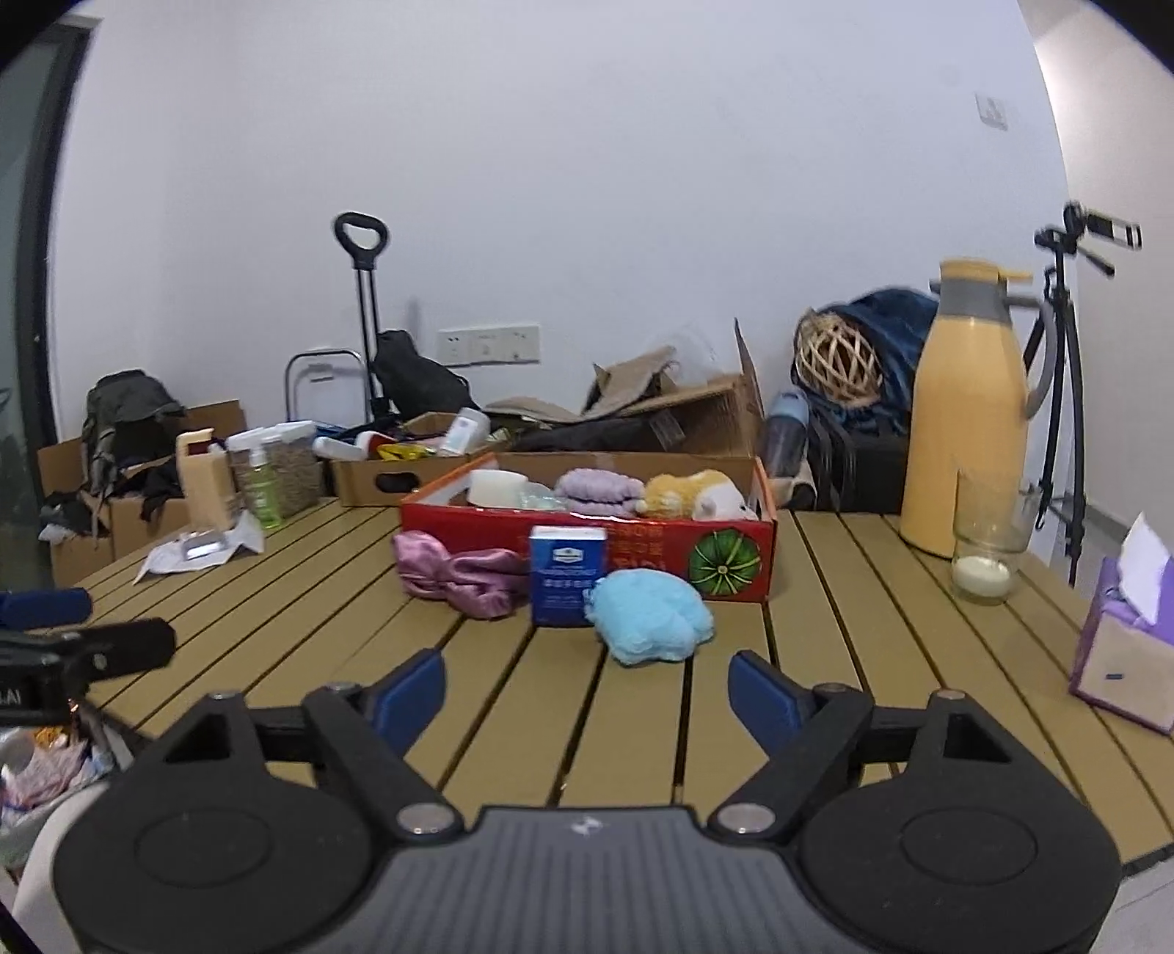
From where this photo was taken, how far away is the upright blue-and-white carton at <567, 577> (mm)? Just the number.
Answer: 387
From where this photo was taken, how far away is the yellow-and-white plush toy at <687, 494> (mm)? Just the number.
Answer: 555
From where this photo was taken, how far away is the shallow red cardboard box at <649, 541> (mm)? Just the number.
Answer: 417
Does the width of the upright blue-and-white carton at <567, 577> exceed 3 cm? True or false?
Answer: true
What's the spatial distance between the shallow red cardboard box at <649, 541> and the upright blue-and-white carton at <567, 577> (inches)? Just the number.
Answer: 2.8
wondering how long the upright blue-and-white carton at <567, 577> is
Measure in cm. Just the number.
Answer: 7.6
